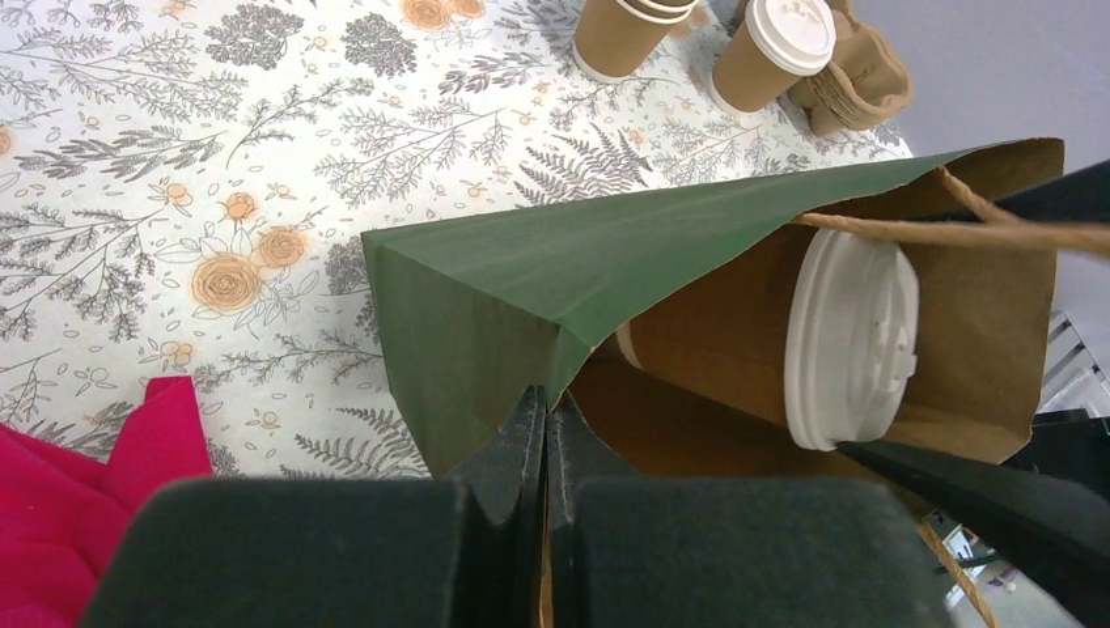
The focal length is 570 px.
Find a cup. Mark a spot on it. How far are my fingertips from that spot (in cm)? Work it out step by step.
Where the fingertips would meet: at (549, 391), depth ~ 14.9 cm
Cup: at (780, 46), depth ~ 48.3 cm
Forward = object depth - fingertip depth = 48.3 - 14.9 = 33.4 cm
Right of the fingertips ~ 19.5 cm
Down from the fingertips ~ -25.6 cm
Straight-line distance = sqrt(forward**2 + right**2 + down**2) = sqrt(33.4**2 + 19.5**2 + (-25.6)**2) = 46.4 cm
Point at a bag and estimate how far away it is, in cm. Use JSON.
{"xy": [511, 301], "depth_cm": 14.4}
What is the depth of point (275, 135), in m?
0.40
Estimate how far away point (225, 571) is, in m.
0.03
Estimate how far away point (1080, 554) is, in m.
0.14
